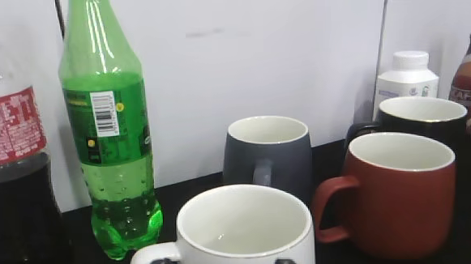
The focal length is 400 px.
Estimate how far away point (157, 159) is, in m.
0.457
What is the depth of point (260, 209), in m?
0.272
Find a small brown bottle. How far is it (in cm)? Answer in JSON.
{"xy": [460, 85], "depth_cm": 54.0}
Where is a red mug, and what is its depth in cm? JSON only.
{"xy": [394, 198], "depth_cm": 30.2}
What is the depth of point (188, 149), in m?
0.470
